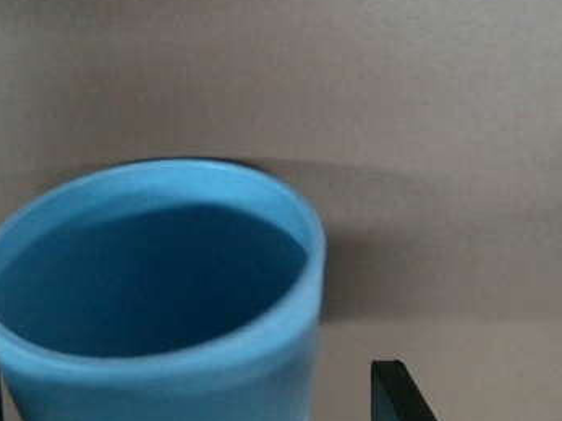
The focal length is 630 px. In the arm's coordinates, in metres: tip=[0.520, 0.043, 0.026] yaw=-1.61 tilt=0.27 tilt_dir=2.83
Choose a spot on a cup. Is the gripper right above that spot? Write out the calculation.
Cup: pixel (148, 298)
Spot straight below the gripper: (187, 374)
Error right in the picture ≈ -0.015 m
Error up in the picture ≈ 0.005 m
Picture right, in the arm's axes = (cos(yaw), sin(yaw)) = (cos(-1.61), sin(-1.61)) = (-0.039, -0.999)
Picture up, in the arm's axes = (-sin(yaw), cos(yaw)) = (0.999, -0.039)
Move = error right × picture right + error up × picture up = -0.015 × (-0.039, -0.999) + 0.005 × (0.999, -0.039) = (0.006, 0.015) m
Goal = tip + move = (0.520, 0.043) + (0.006, 0.015) = (0.526, 0.058) m
Distance to move = √(0.006² + 0.015²) = 0.016 m
Lined up (within 0.02 m)? 0.016 < 0.02, so yes
